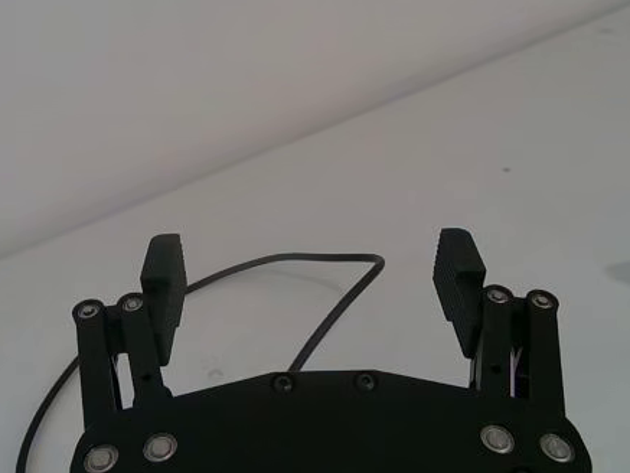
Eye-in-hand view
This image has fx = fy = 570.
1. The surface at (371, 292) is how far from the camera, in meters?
~0.359 m.
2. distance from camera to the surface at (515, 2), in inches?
~22.6 in.
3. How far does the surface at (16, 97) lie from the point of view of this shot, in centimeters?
~43.0 cm.
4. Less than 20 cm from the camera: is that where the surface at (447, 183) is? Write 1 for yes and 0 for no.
0
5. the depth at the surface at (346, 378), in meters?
~0.113 m.
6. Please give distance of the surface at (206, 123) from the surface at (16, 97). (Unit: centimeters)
~15.7 cm.
